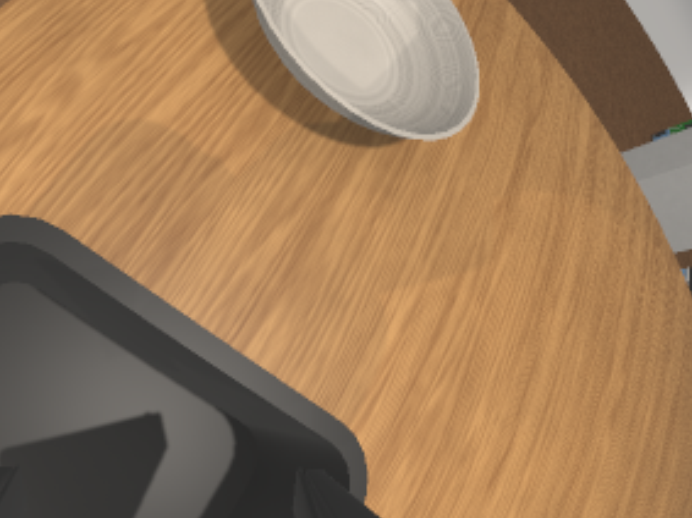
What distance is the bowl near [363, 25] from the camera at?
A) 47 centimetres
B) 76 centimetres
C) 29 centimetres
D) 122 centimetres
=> C
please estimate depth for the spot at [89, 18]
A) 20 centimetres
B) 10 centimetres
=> A
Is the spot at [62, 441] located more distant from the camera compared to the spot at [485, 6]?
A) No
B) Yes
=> A
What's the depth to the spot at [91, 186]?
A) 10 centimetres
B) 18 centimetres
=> B
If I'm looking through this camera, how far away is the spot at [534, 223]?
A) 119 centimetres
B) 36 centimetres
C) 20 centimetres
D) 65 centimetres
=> B
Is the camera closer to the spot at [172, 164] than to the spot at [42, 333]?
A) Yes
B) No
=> B
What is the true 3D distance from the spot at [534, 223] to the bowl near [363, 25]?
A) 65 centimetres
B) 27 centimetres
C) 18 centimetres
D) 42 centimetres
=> C
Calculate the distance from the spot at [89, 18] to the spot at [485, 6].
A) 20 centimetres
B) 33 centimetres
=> B
